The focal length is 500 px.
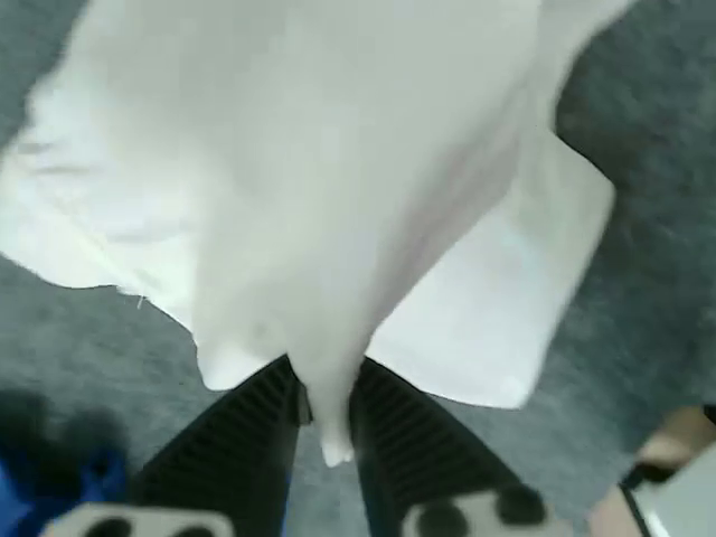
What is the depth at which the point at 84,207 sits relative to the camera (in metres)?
0.180

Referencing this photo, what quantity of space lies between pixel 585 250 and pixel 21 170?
209 millimetres

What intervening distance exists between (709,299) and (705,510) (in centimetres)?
8.6

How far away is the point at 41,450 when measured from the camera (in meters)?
0.246

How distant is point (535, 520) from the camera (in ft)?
0.235

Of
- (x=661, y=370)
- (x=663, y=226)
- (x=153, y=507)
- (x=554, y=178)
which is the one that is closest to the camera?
(x=153, y=507)

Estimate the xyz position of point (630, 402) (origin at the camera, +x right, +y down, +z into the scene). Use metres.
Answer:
(0.121, 0.059, 0.225)

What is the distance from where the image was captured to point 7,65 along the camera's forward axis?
18.6cm

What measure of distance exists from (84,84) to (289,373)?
0.421 feet

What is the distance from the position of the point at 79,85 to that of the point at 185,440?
0.139 metres

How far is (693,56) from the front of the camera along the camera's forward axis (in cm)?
17.6

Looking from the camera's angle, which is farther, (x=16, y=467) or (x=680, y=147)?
(x=16, y=467)

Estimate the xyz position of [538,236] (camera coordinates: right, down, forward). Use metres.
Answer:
(0.065, -0.012, 0.182)

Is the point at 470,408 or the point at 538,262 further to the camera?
the point at 470,408

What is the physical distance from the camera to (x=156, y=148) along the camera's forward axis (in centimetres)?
17.7

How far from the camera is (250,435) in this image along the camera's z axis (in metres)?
0.097

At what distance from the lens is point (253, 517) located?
0.259 ft
